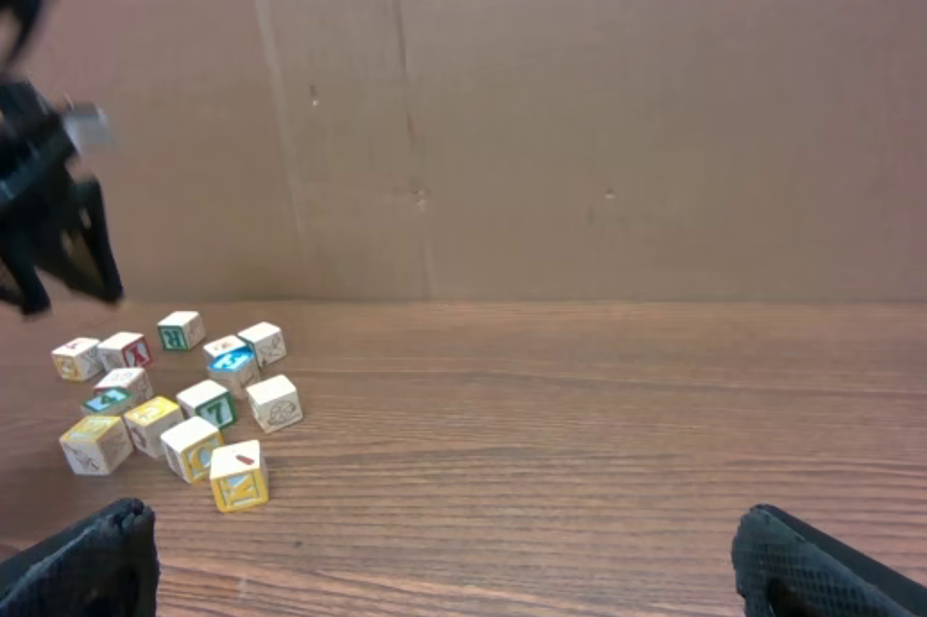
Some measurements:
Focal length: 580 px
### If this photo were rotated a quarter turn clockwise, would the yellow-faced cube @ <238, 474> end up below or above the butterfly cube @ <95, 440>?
below

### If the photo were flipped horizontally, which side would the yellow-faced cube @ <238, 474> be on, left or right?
right

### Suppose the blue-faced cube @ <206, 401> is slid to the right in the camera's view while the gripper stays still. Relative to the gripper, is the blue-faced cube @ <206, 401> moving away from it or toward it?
toward it

